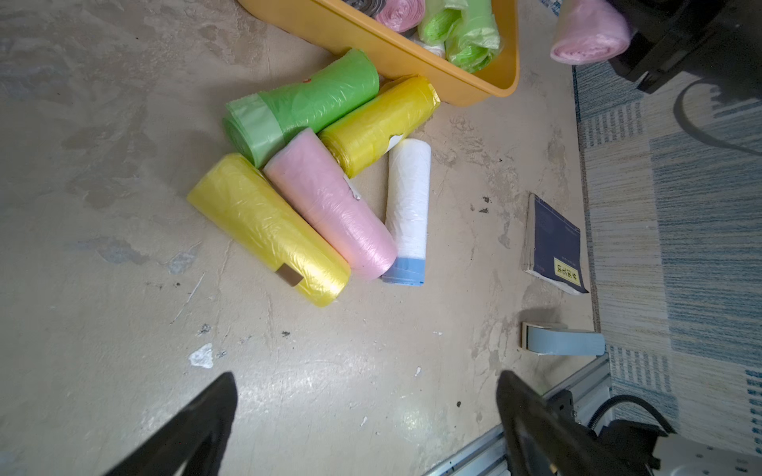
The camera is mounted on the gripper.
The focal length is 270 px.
Robot, how far are your fingertips from the pink roll near <303, 171> (centimeters)?
15.5
In gripper terms, how much left/right and up/down until the tool tip points at the yellow roll near <234, 195> (centimeters)? Positive means right and up.
-9.2, +2.5
How far is the green plastic roll near <268, 116> from my fingertips (centimeters)?
18.6
